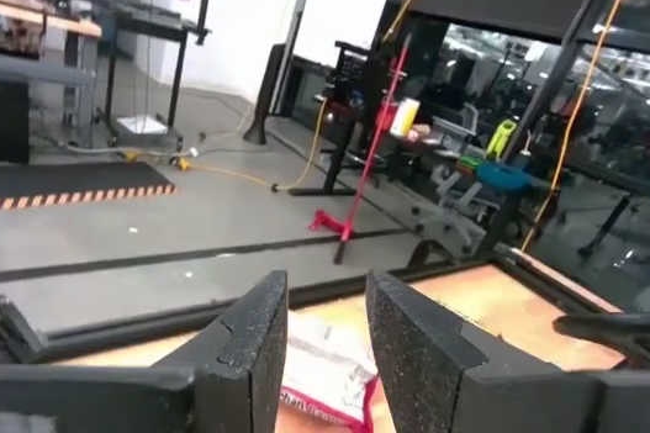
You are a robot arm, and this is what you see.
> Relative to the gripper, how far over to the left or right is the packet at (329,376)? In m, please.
Right by 0.028 metres.
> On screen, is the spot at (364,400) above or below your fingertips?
Below.
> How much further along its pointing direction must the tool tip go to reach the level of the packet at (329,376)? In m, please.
0.206 metres.
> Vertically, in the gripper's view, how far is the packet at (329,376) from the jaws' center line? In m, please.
Down by 0.218 metres.
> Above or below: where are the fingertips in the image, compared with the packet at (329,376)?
Above.
